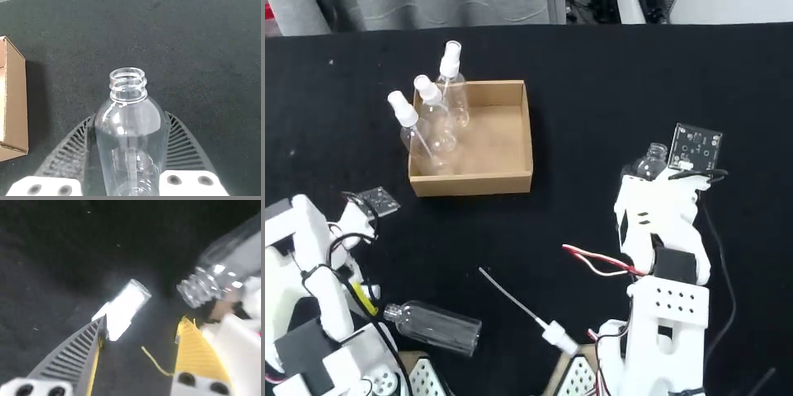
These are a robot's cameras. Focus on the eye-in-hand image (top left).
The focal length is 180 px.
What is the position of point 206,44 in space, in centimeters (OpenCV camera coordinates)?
(11.7, -7.7, 28.0)

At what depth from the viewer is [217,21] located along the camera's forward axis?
298mm

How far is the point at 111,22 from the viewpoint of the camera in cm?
32.2

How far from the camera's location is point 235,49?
0.272m

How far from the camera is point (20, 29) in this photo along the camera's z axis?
33.7cm

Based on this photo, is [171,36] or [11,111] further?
[171,36]

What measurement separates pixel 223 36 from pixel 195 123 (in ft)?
0.491

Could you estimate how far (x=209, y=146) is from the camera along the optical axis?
0.708 ft

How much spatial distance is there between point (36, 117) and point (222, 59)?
0.895ft

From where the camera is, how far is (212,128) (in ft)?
0.736

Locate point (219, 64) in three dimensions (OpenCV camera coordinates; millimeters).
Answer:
(128, -44, 263)

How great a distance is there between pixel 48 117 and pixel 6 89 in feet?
0.199

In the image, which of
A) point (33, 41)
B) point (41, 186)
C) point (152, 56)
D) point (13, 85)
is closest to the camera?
point (41, 186)

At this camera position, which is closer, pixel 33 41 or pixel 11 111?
pixel 11 111

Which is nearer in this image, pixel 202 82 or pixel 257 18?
pixel 202 82

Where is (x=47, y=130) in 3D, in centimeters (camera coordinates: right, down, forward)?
(-10.7, 4.5, 24.4)

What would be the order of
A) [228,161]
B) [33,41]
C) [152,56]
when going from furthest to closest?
[33,41] > [152,56] > [228,161]

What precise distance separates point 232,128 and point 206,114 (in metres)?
0.032

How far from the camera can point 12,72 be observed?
9.52 inches

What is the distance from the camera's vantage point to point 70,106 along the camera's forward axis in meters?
0.256

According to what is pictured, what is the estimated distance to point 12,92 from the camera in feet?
0.746

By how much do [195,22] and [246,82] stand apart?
0.409 ft

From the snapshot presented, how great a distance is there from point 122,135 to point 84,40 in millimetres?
226
